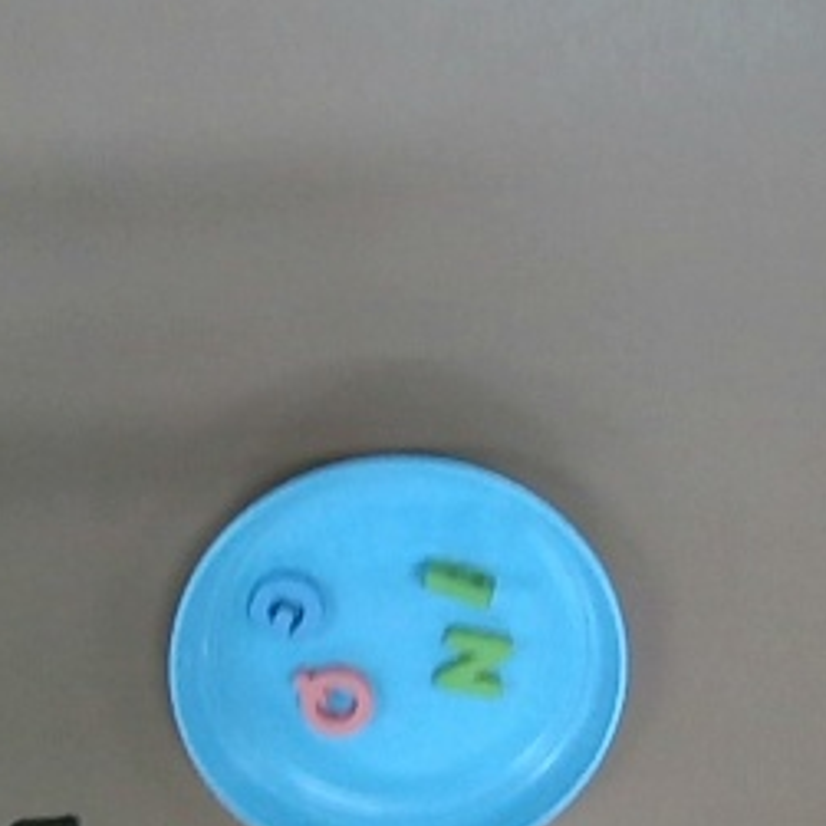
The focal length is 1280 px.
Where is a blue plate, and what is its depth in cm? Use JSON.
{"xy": [399, 626], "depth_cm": 56.9}
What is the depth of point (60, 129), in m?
0.51
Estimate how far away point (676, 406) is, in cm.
56.0
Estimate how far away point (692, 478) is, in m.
0.57
